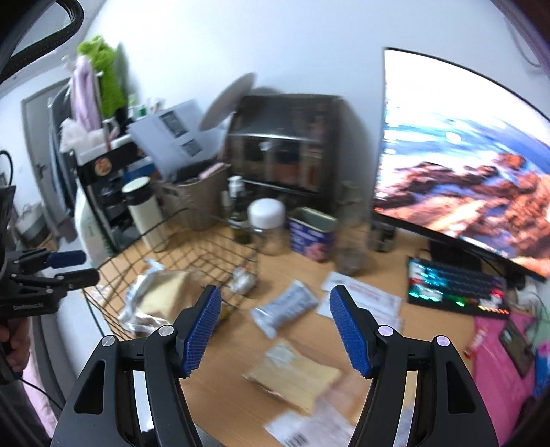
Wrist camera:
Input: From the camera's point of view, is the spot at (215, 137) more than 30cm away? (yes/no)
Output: yes
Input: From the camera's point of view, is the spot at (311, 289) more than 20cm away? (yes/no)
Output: yes
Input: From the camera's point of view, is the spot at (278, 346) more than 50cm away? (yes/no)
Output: no
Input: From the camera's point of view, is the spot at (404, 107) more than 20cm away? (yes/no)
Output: yes
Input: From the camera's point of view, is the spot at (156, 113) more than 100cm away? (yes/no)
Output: no
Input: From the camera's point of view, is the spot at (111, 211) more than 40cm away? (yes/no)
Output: yes
